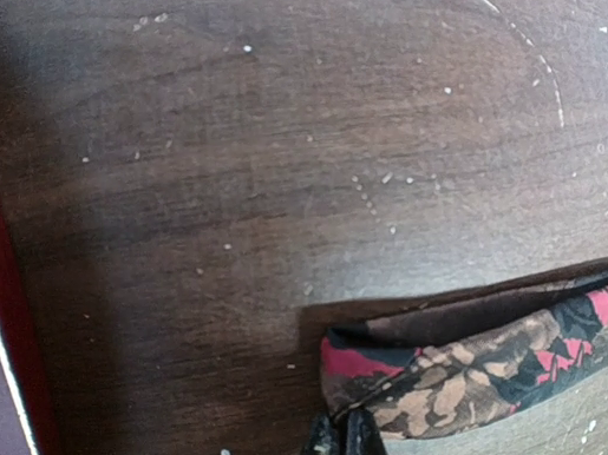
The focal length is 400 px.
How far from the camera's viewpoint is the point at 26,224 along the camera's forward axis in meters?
0.09

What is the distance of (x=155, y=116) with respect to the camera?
0.09m

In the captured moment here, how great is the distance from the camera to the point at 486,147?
10.3cm

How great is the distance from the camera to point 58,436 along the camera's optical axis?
8.7 centimetres

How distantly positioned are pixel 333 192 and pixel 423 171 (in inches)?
0.98

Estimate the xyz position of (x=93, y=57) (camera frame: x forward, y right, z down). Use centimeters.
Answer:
(8.5, -5.4, -4.2)

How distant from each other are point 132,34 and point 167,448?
0.11 m

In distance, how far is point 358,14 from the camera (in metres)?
0.10

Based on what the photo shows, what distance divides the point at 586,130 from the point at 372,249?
89mm

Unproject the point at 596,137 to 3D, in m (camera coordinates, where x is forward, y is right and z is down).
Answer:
(0.110, 0.102, -0.032)

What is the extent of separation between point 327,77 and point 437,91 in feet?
0.10

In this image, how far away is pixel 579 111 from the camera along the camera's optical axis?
0.355ft

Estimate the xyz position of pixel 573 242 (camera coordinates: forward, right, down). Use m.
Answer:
(0.110, 0.089, 0.005)

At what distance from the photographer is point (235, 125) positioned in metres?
0.09

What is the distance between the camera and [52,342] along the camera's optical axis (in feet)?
0.29

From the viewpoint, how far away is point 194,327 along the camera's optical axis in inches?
3.66

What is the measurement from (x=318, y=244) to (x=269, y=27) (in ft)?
0.18

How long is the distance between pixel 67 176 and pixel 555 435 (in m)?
0.18
